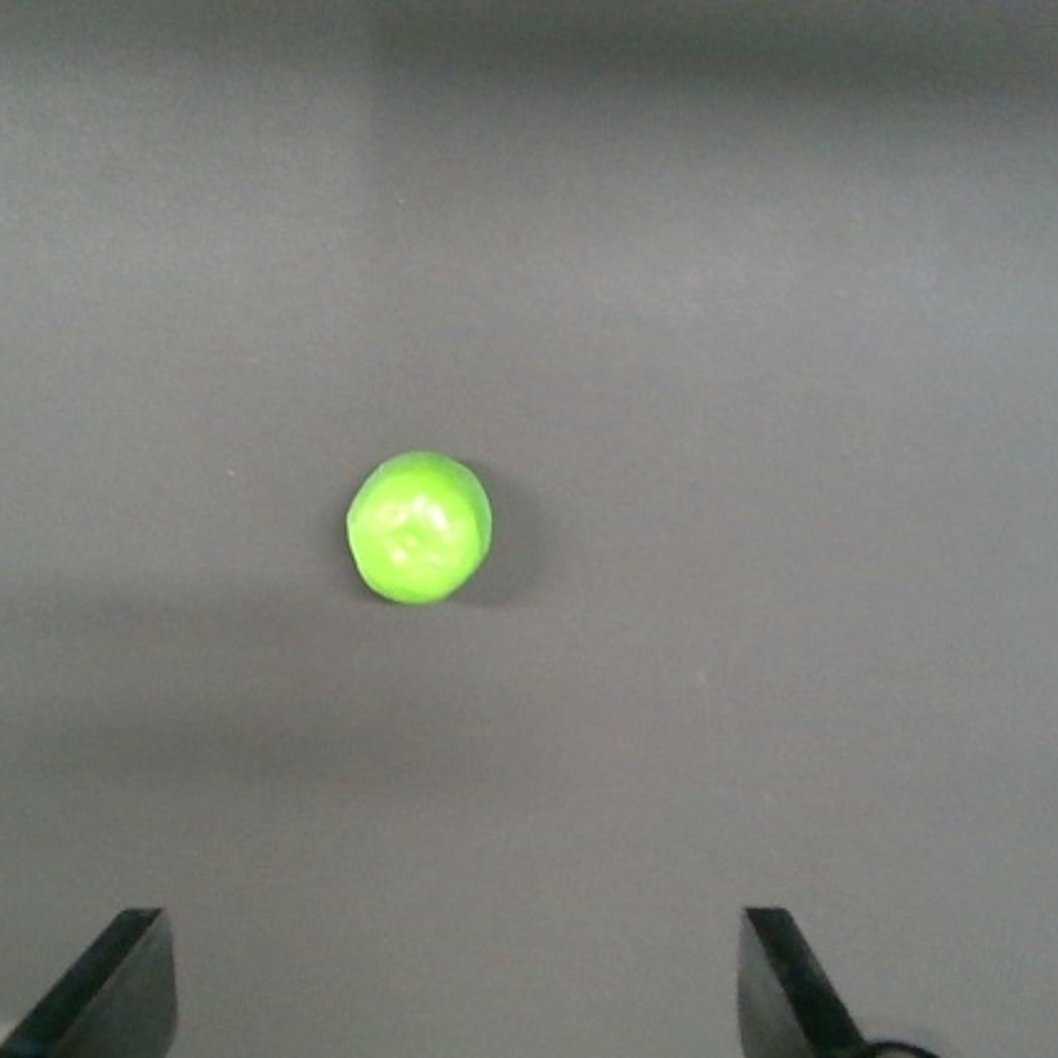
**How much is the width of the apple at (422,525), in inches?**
3.0 inches

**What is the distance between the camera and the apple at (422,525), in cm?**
47.4 centimetres

